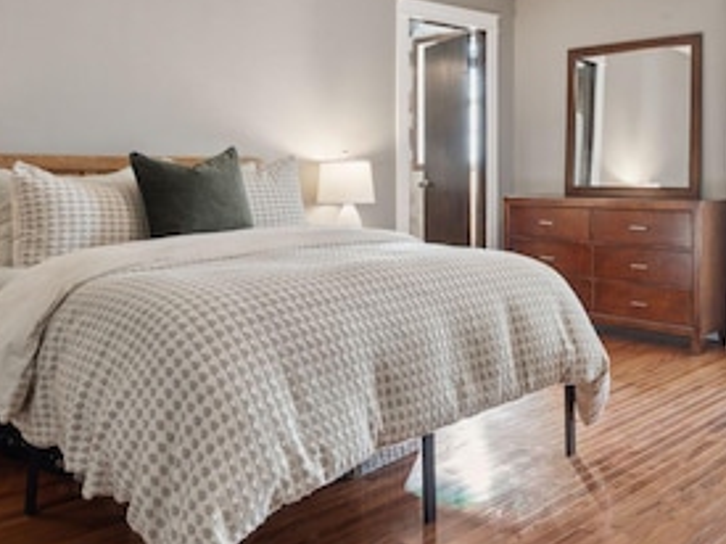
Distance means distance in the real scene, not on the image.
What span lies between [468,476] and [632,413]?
39.4 inches

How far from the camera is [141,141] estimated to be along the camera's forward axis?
416 cm

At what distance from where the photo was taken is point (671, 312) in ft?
14.9

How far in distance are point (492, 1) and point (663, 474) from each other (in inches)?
156

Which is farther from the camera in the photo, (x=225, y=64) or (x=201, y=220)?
(x=225, y=64)

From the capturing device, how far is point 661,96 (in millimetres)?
4937

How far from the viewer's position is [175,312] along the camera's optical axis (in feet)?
6.66

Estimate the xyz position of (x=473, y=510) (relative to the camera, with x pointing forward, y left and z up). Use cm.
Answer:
(256, -36, -74)

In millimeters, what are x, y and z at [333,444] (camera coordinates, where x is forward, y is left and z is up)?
(2091, 59, -426)

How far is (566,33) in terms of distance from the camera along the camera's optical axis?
546 cm

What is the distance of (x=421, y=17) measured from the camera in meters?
5.23

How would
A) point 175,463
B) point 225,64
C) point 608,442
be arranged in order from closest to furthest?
point 175,463
point 608,442
point 225,64

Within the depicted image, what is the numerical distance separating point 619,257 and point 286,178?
215cm

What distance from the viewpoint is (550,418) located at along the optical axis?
342 cm

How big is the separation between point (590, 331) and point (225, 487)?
149 cm

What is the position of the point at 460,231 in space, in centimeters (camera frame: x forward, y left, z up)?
(595, -75, 32)

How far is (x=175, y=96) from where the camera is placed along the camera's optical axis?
424cm

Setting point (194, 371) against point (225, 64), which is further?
point (225, 64)

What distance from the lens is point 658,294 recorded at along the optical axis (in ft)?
15.1

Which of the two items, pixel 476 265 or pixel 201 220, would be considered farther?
pixel 201 220

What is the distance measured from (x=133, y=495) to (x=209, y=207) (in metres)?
1.60

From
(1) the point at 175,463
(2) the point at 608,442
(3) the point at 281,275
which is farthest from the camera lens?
(2) the point at 608,442

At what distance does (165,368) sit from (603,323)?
145 inches
